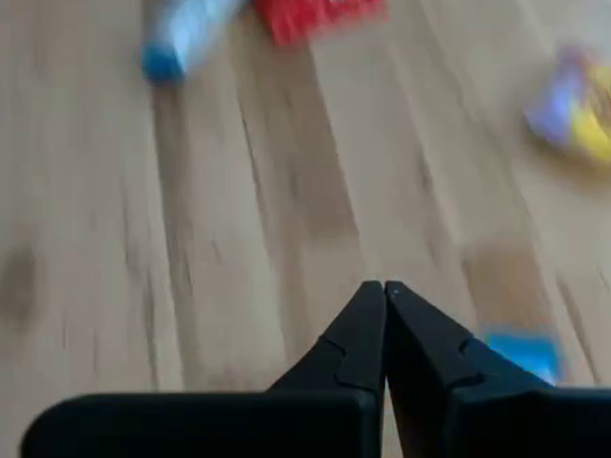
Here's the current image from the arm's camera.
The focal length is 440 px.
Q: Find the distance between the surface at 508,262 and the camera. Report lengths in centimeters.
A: I'd say 20.4 centimeters.
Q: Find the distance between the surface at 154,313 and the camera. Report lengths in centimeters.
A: I'd say 19.8 centimeters.
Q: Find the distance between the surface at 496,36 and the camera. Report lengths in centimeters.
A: I'd say 24.8 centimeters.
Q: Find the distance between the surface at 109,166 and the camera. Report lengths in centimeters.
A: I'd say 22.1 centimeters.
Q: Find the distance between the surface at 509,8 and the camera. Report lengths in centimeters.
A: I'd say 25.5 centimeters.
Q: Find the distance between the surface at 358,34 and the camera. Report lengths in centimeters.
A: I'd say 24.8 centimeters.
